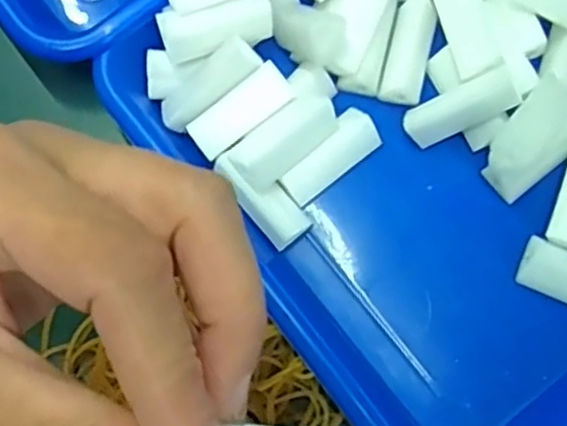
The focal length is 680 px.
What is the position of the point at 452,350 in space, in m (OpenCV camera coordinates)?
(0.070, 0.057, 0.284)

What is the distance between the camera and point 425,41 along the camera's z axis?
302 mm

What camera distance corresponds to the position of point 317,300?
292 mm

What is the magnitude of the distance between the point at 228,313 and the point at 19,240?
43mm

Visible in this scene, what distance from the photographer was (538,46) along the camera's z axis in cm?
29.5

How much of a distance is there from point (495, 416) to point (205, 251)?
18.2 centimetres

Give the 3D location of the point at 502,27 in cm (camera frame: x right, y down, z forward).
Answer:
(9.4, -8.0, 29.5)

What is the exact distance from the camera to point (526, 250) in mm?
285

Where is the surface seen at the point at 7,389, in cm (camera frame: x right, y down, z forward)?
(-5.8, 3.7, 14.3)

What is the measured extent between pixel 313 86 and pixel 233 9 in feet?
0.149

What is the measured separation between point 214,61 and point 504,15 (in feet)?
0.415

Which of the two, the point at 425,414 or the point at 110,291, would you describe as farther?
the point at 425,414

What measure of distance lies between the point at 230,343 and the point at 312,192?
15.5cm

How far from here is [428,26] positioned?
0.987 ft

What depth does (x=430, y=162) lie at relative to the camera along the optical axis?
29.7cm

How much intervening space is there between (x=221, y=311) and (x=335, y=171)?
6.28 inches

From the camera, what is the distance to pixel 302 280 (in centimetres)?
29.2

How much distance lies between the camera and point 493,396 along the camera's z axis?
0.912ft

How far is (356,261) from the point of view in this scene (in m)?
0.292

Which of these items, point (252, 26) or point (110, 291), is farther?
point (252, 26)

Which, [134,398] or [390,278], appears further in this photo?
[390,278]
